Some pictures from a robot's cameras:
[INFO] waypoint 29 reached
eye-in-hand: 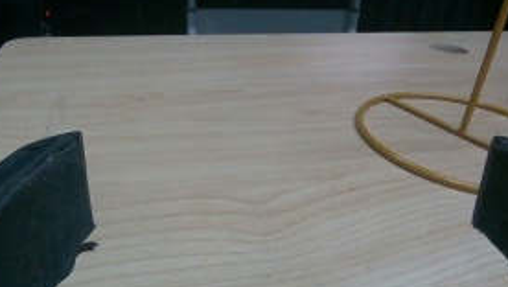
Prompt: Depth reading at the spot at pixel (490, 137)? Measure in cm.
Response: 31.5

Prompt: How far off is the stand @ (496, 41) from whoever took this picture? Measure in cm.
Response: 27.3

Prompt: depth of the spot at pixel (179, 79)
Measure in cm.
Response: 38.3

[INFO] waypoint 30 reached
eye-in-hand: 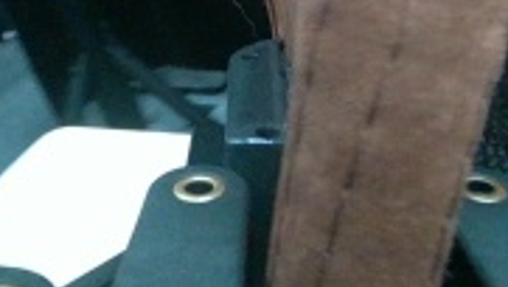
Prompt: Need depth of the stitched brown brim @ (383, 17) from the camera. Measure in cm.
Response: 5.6

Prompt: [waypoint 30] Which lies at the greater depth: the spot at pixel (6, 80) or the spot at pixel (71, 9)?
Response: spot at pixel (6, 80)

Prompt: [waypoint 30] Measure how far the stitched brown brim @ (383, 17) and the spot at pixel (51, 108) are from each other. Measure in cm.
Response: 159.7

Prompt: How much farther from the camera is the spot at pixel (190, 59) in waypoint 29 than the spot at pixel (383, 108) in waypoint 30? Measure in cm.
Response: 37.6

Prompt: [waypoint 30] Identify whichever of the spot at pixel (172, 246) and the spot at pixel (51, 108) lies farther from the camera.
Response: spot at pixel (51, 108)

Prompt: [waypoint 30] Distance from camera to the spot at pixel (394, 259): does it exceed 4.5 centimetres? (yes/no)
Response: yes

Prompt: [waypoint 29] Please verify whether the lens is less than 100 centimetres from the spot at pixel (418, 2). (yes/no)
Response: no

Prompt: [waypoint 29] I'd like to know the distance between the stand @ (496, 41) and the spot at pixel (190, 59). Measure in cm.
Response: 28.6

